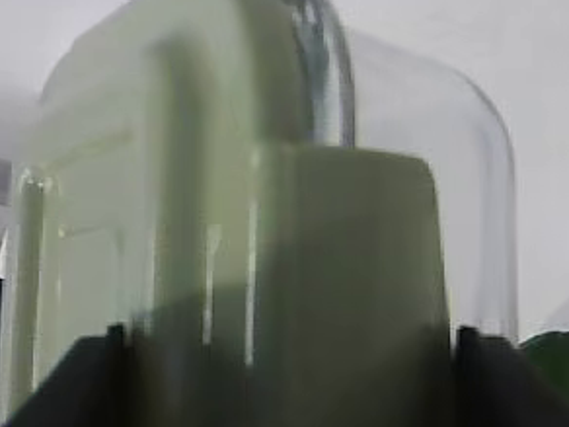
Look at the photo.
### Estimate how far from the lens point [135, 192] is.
12.1 cm

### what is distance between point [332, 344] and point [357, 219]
1.4 cm

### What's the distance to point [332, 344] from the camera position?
10.3 cm

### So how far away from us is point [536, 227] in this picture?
36.5 cm

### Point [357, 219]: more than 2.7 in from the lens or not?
Yes

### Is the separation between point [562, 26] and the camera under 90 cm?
Yes

